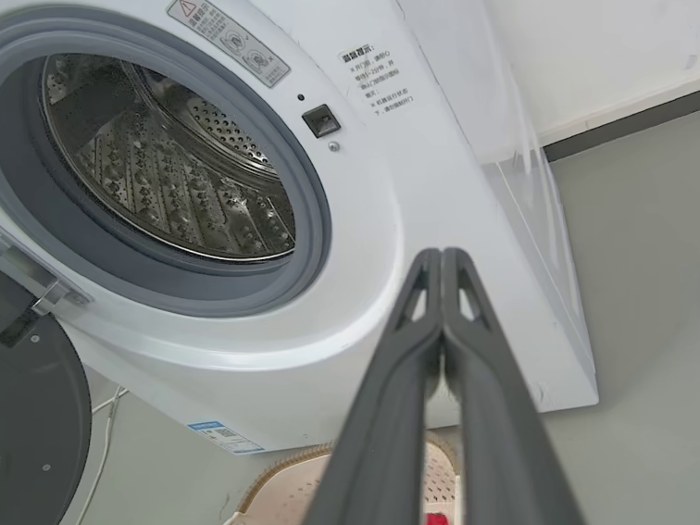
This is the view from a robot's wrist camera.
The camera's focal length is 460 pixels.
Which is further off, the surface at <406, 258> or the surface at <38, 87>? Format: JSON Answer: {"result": "surface at <38, 87>"}
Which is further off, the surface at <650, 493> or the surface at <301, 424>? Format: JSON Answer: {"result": "surface at <301, 424>"}
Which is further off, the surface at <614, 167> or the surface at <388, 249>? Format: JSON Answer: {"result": "surface at <614, 167>"}
